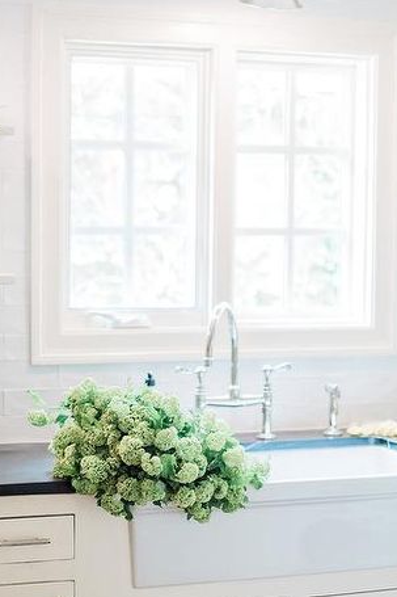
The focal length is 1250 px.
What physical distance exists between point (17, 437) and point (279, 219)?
3.49 feet

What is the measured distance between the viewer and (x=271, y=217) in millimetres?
3940

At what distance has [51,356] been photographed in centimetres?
363

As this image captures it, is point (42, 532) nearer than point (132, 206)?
Yes

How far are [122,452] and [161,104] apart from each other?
128 centimetres

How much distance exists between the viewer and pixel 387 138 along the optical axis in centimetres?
390

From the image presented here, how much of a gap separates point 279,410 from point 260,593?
79 centimetres

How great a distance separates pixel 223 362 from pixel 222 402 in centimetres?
18

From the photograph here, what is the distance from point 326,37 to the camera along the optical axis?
3.82 m

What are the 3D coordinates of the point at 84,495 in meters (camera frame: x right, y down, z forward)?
(-0.28, 0.48, 3.04)

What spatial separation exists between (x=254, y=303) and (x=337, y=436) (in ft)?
1.65

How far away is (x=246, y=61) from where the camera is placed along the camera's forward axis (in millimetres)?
3838

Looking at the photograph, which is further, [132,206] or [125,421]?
[132,206]

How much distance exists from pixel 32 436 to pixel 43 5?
1230 mm

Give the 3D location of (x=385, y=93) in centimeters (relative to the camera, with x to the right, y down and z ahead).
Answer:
(58, -64, 389)

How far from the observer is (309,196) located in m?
3.98

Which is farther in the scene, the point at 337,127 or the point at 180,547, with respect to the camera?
the point at 337,127

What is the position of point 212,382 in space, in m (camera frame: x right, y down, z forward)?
(0.04, 0.25, 3.79)

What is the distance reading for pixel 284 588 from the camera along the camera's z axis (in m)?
3.21

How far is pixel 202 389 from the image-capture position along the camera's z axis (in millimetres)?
3585

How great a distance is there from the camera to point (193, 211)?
3.81m
